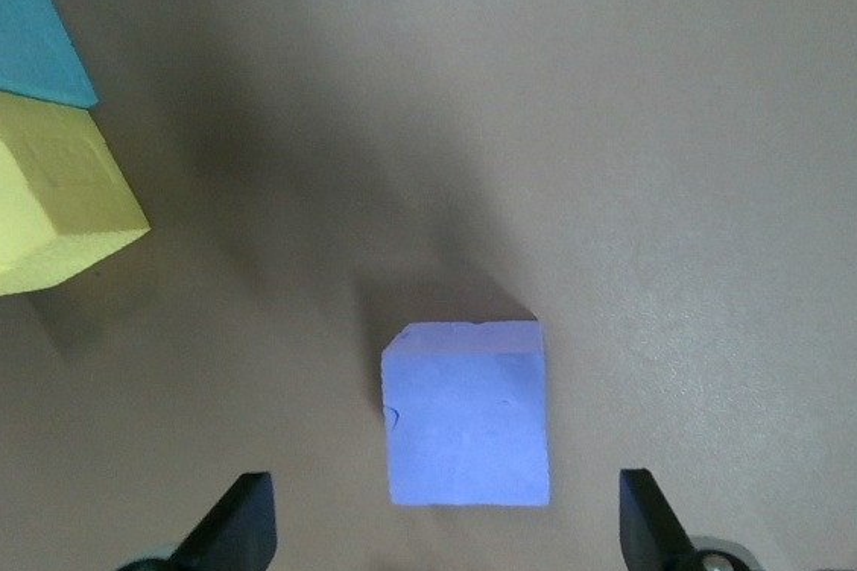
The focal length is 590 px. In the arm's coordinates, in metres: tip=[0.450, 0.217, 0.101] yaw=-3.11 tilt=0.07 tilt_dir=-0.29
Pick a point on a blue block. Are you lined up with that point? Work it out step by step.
Blue block: at (461, 383)
Going straight down, the gripper lands at: (465, 413)
Error right in the picture ≈ -0.001 m
Error up in the picture ≈ 0.011 m
Picture right, in the arm's axes = (cos(yaw), sin(yaw)) = (cos(-3.11), sin(-3.11)) = (-1.000, -0.032)
Picture up, in the arm's axes = (-sin(yaw), cos(yaw)) = (0.032, -1.000)
Move = error right × picture right + error up × picture up = -0.001 × (-1.000, -0.032) + 0.011 × (0.032, -1.000) = (0.001, -0.011) m
Goal = tip + move = (0.450, 0.217) + (0.001, -0.011) = (0.451, 0.206) m
Distance to move = √(0.001² + (-0.011)²) = 0.011 m
Lined up (within 0.02 m)? 0.011 < 0.02, so yes
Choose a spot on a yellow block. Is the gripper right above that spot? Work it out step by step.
Yellow block: at (69, 211)
Going straight down, the gripper lands at: (465, 413)
Error right in the picture ≈ -0.157 m
Error up in the picture ≈ 0.076 m
Picture right, in the arm's axes = (cos(yaw), sin(yaw)) = (cos(-3.11), sin(-3.11)) = (-1.000, -0.032)
Picture up, in the arm's axes = (-sin(yaw), cos(yaw)) = (0.032, -1.000)
Move = error right × picture right + error up × picture up = -0.157 × (-1.000, -0.032) + 0.076 × (0.032, -1.000) = (0.159, -0.071) m
Goal = tip + move = (0.450, 0.217) + (0.159, -0.071) = (0.609, 0.146) m
Distance to move = √(0.159² + (-0.071)²) = 0.174 m
Lined up (within 0.02 m)? 0.174 ≥ 0.02, so no
